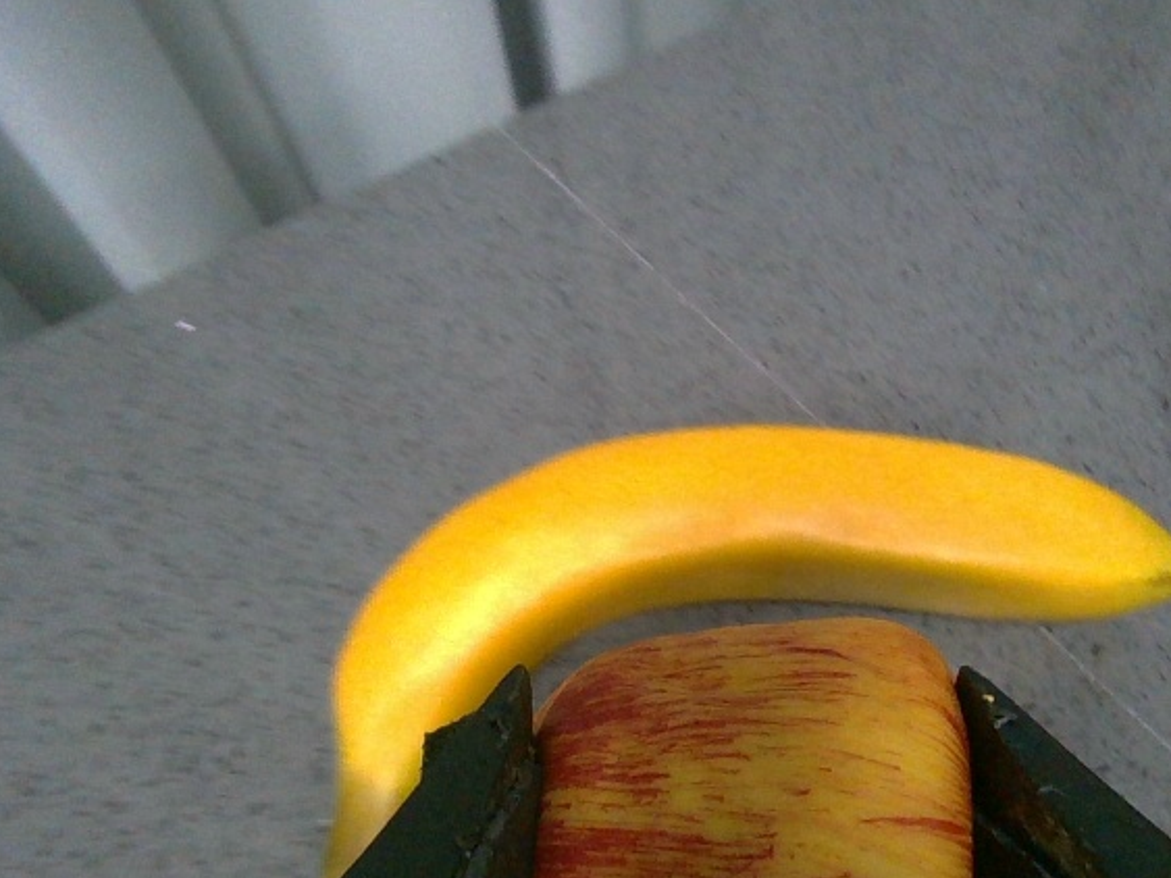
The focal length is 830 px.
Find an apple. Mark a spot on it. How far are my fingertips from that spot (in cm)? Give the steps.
Where the fingertips would meet: pixel (725, 682), depth ≈ 10.2 cm
Apple: pixel (758, 827), depth ≈ 7.6 cm
Forward = object depth - fingertip depth = 7.6 - 10.2 = -2.6 cm
Right of the fingertips ≈ 0.1 cm
Down from the fingertips ≈ 0.8 cm
Distance = sqrt(forward^2 + right^2 + down^2) = sqrt((-2.6)^2 + 0.1^2 + 0.8^2) = 2.7 cm
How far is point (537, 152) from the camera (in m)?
0.307
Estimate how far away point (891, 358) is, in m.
0.240
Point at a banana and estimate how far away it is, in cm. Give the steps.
Pixel: (679, 517)
Edge pixels: (335, 707), (1050, 464)
Apparent size = sqrt((1050 - 335)^2 + (707 - 464)^2) = 755 px
Physical size ≈ 16.0 cm
Distance = focal length * physical size / apparent size = 830 * 16.0 / 755 = 17.6 cm
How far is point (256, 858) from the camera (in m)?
0.174
